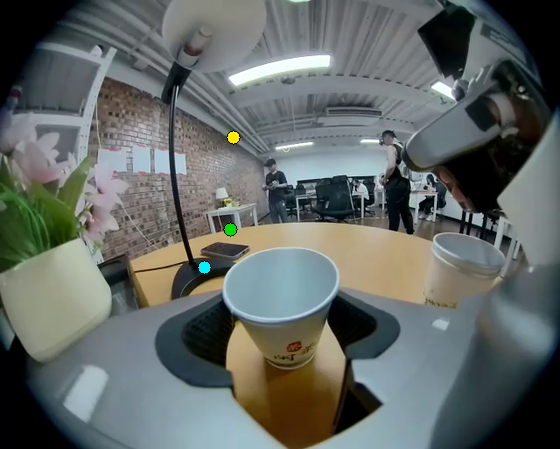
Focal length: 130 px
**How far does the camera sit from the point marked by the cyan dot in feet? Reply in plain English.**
It's 0.8ft away.

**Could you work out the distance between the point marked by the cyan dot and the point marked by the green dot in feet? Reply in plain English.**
Estimated: 8.3ft.

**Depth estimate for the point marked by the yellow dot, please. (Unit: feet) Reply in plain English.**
That's 9.2ft.

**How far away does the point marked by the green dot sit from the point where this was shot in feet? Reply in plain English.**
Estimated at 8.6ft.

